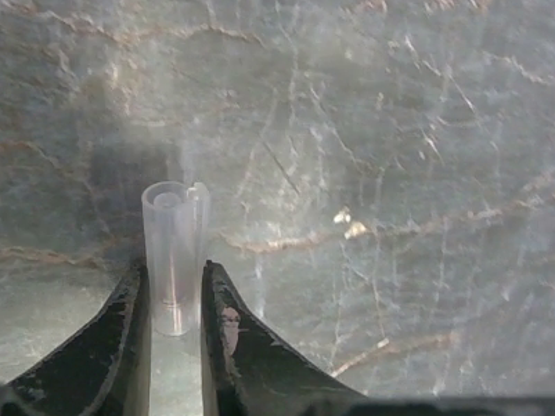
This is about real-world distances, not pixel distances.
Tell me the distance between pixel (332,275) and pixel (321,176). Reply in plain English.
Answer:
The actual distance between pixel (332,275) and pixel (321,176) is close to 34 millimeters.
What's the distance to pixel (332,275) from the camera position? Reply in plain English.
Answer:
The distance between the lens and pixel (332,275) is 178 millimeters.
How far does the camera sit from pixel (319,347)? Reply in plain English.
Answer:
The image puts pixel (319,347) at a depth of 190 millimeters.
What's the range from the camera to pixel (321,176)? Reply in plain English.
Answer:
Pixel (321,176) has a depth from the camera of 160 millimeters.
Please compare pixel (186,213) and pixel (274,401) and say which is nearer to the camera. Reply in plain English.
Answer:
Of pixel (186,213) and pixel (274,401), the shallower in depth is pixel (274,401).
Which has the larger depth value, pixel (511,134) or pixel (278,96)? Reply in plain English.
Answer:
Measured from the camera, the farther of pixel (511,134) and pixel (278,96) is pixel (511,134).
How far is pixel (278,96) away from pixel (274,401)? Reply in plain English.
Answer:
Between pixel (278,96) and pixel (274,401), the distance is 88 millimeters.
